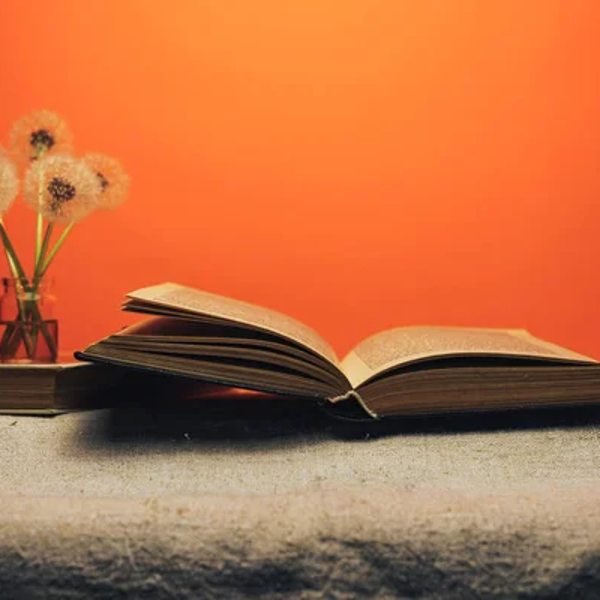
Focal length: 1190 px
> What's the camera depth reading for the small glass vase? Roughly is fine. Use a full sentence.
Relative to the camera, the small glass vase sits at a depth of 0.64 m.
